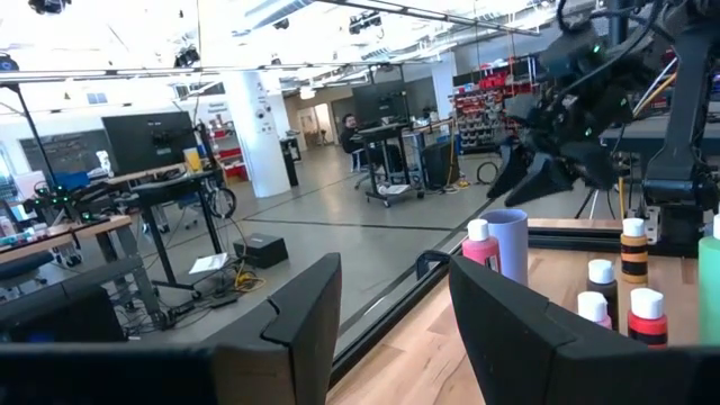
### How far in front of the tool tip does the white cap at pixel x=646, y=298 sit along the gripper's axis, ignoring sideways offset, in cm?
22.2 centimeters

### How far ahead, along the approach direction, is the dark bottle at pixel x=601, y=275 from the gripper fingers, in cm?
29.2 centimeters

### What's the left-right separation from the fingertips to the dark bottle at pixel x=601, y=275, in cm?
right 28.1 centimeters

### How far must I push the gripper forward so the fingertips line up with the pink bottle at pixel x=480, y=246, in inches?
13.5 inches

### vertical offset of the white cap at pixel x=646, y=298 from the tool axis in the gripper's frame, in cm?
down 16.2 centimeters

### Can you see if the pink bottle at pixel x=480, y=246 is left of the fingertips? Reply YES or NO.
NO

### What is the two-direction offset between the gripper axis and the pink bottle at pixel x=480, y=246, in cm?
right 14.6 centimeters, then down 16.2 centimeters

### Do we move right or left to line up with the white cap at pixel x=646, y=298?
right

